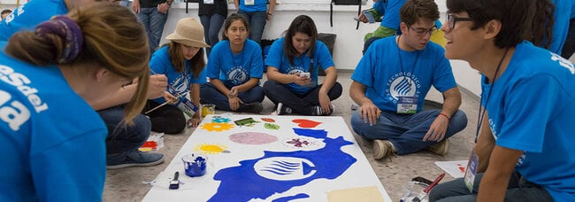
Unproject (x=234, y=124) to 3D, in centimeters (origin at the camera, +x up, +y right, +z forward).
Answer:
(-13, -30, 244)

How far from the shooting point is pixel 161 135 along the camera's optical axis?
2320mm

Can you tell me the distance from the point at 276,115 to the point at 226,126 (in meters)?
0.44

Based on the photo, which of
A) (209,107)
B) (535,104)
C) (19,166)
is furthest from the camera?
(209,107)

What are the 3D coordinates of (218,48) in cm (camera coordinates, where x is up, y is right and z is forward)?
(36, -47, 292)

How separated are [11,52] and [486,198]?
1.09 m

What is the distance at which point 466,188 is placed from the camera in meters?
1.39

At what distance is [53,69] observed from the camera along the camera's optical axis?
75 cm

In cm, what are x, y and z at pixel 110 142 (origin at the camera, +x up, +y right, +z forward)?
(-18, -75, 181)

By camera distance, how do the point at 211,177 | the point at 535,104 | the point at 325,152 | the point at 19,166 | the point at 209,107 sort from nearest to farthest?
the point at 19,166 → the point at 535,104 → the point at 211,177 → the point at 325,152 → the point at 209,107

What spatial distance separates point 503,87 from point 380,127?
113 cm

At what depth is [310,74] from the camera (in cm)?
295

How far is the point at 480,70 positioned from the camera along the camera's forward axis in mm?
1166

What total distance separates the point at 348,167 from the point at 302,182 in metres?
0.26

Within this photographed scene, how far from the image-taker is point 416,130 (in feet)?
6.98

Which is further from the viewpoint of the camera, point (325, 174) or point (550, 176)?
point (325, 174)

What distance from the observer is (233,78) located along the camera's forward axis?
2977 mm

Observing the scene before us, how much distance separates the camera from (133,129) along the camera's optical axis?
180cm

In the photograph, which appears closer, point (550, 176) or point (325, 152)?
point (550, 176)

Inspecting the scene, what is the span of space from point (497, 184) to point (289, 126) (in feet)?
4.91

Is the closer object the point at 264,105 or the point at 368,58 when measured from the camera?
the point at 368,58

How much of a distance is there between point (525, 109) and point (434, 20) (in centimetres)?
112

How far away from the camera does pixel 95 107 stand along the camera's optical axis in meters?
1.68
